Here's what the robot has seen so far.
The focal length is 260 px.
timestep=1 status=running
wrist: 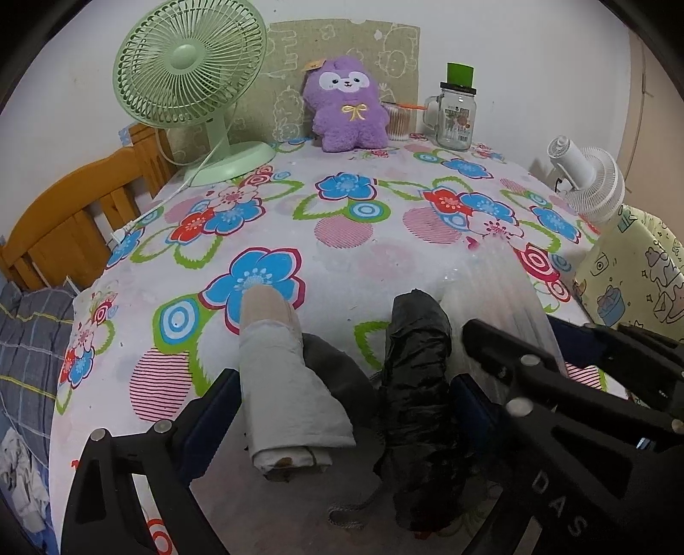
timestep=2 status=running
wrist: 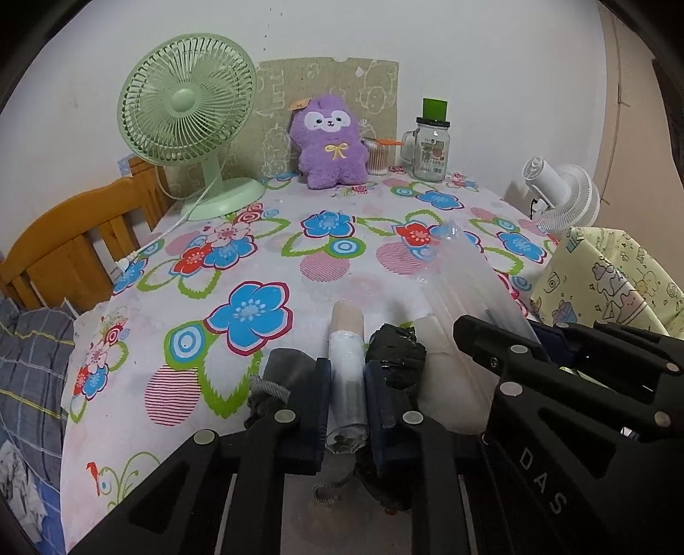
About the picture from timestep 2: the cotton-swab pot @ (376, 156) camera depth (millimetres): 496
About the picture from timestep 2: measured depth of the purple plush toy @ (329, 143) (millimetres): 421
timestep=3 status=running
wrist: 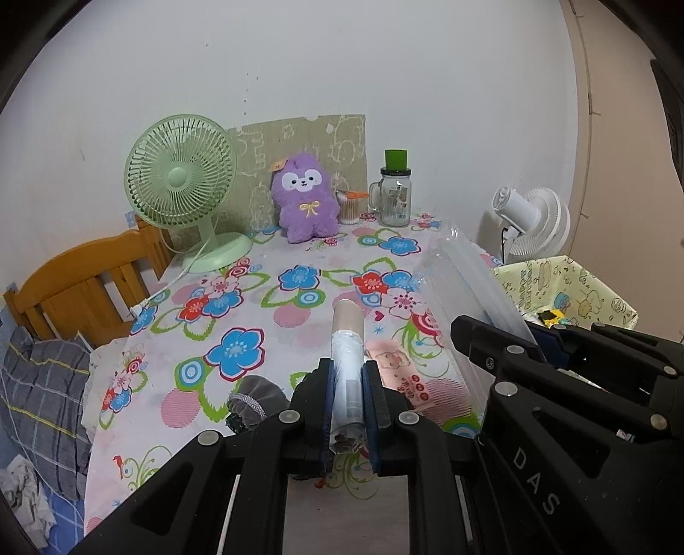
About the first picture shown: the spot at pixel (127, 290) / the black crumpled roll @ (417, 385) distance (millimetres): 266
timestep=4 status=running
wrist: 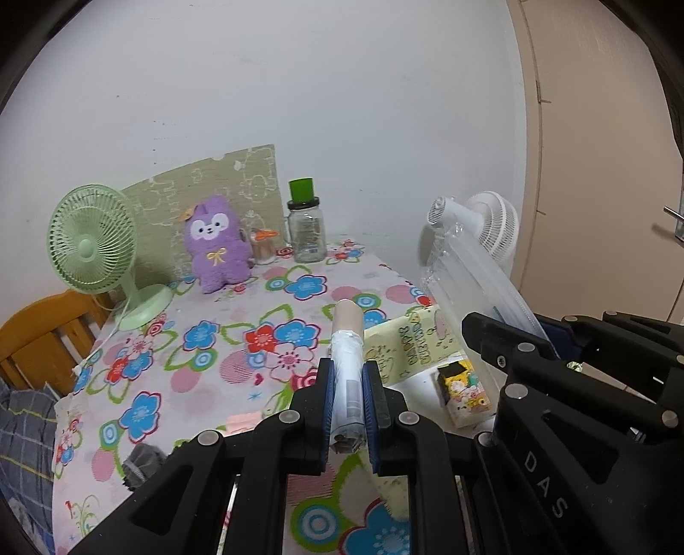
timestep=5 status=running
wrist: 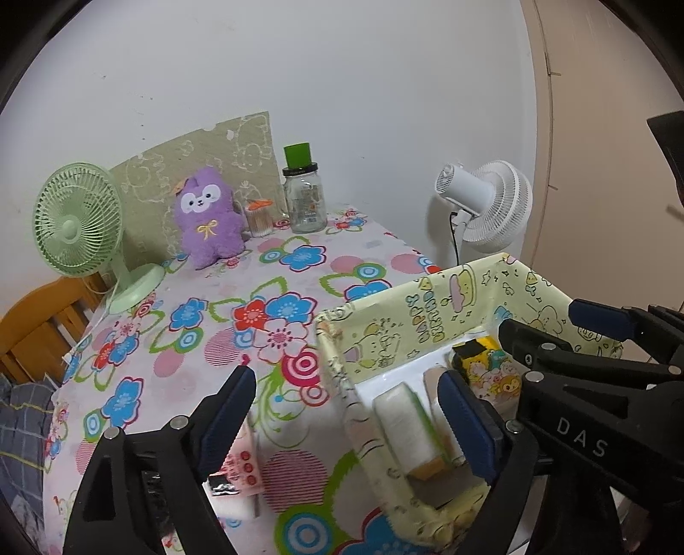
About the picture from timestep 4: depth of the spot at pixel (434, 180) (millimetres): 773
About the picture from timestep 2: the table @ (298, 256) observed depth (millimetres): 295
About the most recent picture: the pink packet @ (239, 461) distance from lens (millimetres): 164
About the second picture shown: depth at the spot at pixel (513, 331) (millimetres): 102
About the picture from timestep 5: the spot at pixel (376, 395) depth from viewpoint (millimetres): 220
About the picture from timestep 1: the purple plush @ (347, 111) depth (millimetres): 355
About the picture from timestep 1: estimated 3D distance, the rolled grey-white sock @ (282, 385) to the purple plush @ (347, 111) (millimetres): 435
